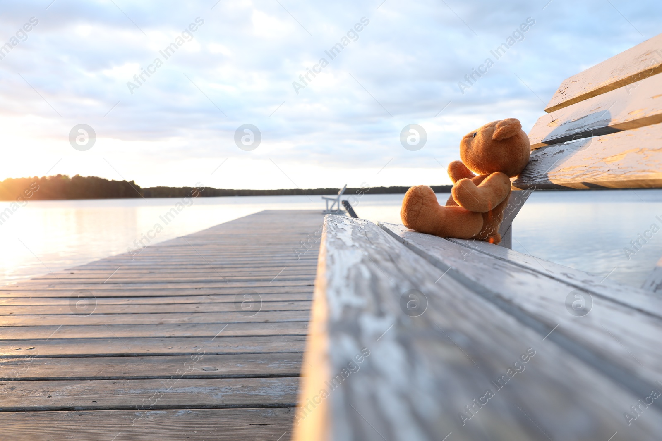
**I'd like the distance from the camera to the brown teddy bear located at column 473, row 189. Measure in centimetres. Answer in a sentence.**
The estimated depth of the brown teddy bear located at column 473, row 189 from the camera is 53.3 centimetres.

